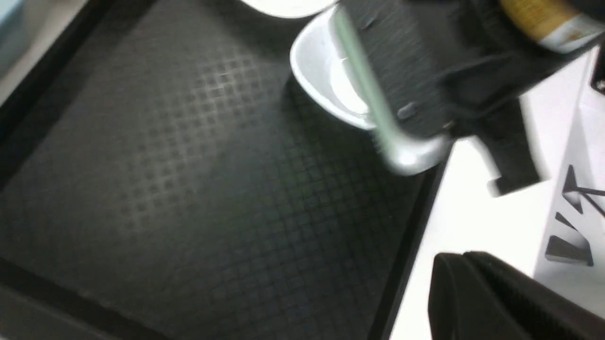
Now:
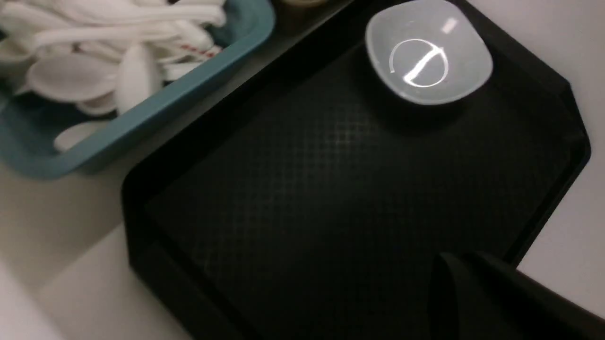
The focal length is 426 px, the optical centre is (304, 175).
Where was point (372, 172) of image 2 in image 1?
[264, 112]
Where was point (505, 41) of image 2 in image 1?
out of view
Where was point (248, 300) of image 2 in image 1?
[149, 314]
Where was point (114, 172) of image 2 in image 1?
out of view
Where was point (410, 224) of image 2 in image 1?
[323, 162]
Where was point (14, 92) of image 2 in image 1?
out of view
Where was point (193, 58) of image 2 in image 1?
out of view
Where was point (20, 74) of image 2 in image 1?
out of view
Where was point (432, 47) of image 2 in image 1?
out of view
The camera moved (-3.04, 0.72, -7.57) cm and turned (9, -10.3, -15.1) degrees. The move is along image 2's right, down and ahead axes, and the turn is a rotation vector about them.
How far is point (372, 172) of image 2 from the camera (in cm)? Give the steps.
Match in image 1: (264, 112)
Lens distortion: small
With the camera's turn undone = (264, 112) rotated by (-9, 10.3, 15.1) degrees = (349, 181)
Disparity in x = 349 - 372 = -23 px
Pixels from centre = 349 - 304 = 45 px
Depth = (focal length * move right - pixels from centre * move ahead) / disparity = (426 * (-3.04) - 45 * (-7.57)) / (-23) = (-1295.04 - (-340.65)) / (-23) = -954.39 / (-23) = 41.5 cm
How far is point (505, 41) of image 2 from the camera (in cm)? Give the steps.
Match in image 1: out of view, so can't triangulate
Depth by eye ~ 48.3 cm
